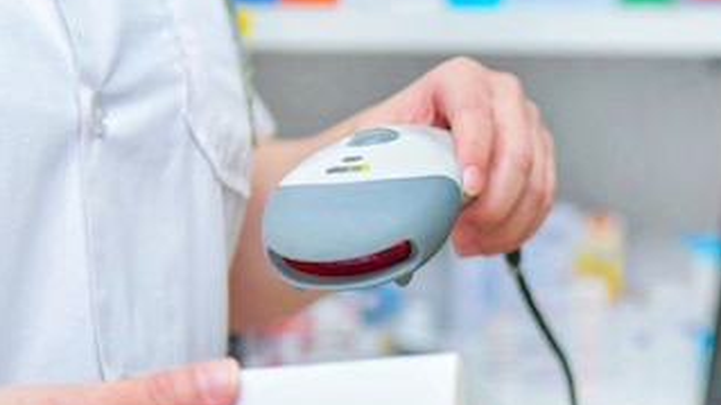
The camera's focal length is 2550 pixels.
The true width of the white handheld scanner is 6.0 cm.
